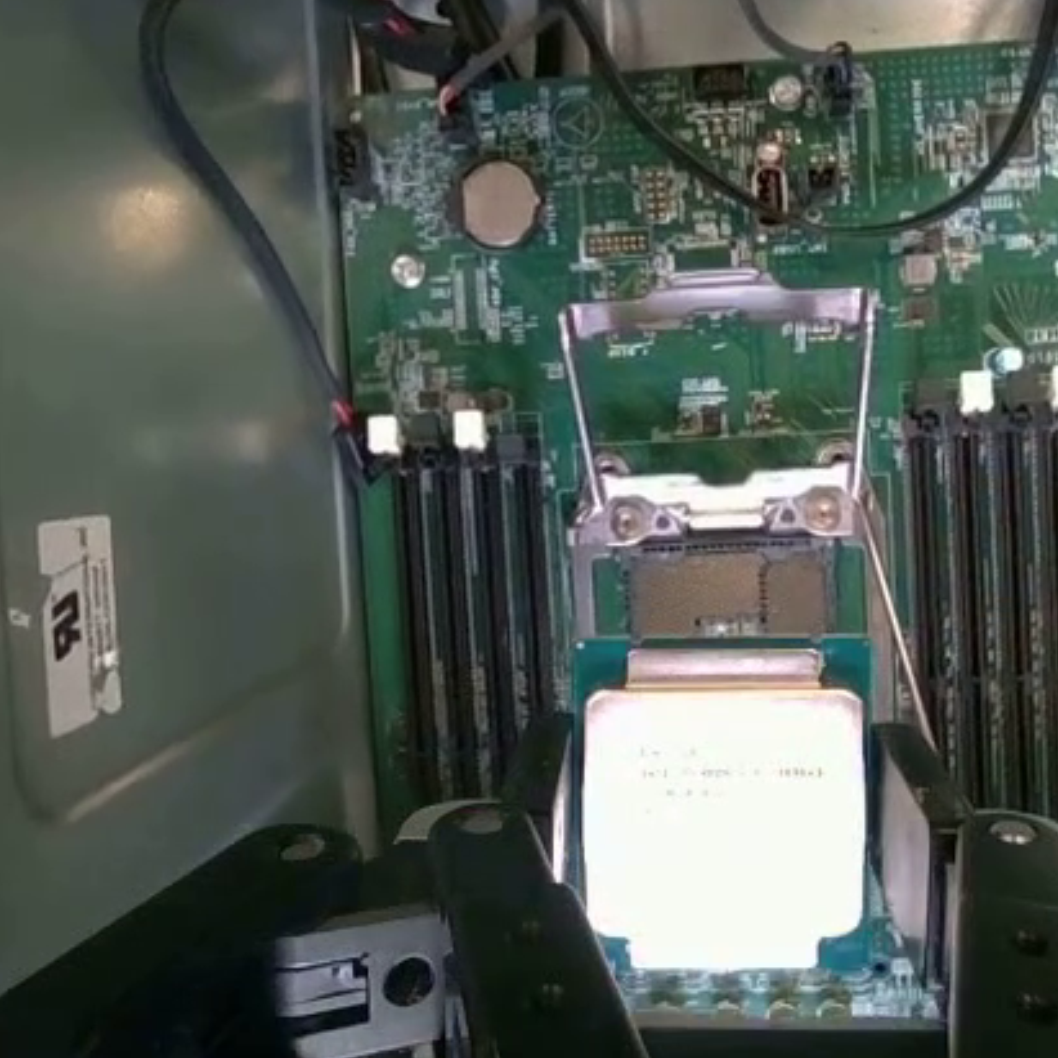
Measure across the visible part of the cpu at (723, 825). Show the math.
Actual size ≈ 4.4 cm
Opposite edges: (723, 647), (723, 971)
Size in pixels = 971 - 647 = 324 px
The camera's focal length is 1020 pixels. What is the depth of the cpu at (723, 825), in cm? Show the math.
Depth = focal length * actual size / size in pixels = 1020 * 4.4 / 324 = 13.9 cm
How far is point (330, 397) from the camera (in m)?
0.24
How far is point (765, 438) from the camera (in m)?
0.25
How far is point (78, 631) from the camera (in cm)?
14.7
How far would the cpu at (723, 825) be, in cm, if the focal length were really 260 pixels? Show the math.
Depth = focal length * actual size / size in pixels = 260 * 4.4 / 324 = 3.5 cm
